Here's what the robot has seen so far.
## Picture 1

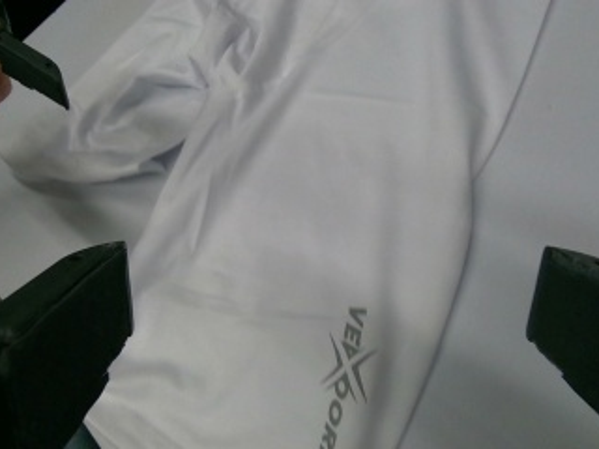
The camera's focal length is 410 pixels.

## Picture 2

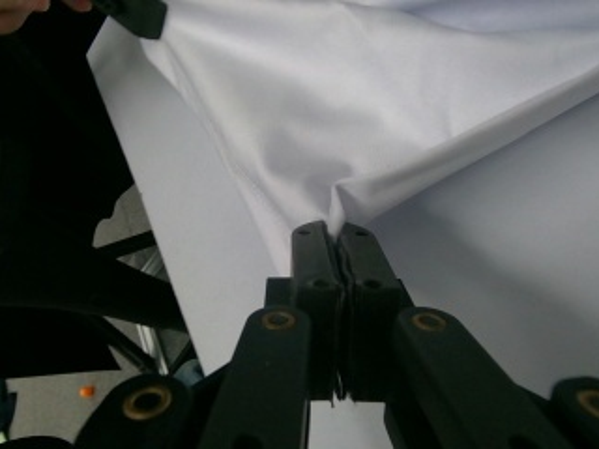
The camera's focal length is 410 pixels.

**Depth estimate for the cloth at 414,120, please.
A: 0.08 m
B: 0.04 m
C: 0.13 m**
C: 0.13 m

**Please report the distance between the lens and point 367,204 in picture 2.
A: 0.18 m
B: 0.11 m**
B: 0.11 m

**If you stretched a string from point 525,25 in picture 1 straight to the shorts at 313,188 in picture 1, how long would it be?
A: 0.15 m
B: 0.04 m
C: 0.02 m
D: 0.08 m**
A: 0.15 m

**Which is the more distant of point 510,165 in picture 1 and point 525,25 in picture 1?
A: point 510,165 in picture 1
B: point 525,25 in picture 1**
B: point 525,25 in picture 1

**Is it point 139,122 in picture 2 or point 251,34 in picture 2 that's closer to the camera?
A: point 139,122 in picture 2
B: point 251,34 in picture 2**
B: point 251,34 in picture 2

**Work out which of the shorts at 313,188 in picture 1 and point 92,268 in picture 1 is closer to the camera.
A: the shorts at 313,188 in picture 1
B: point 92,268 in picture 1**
B: point 92,268 in picture 1

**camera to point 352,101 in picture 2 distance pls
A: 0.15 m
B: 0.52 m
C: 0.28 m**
A: 0.15 m

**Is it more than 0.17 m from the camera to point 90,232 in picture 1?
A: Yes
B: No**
A: Yes

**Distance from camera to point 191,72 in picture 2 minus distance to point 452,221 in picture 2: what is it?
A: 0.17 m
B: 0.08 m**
B: 0.08 m

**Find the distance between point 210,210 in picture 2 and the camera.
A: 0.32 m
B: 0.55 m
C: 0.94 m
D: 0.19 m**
D: 0.19 m

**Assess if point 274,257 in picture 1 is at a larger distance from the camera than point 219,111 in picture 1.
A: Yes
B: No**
B: No

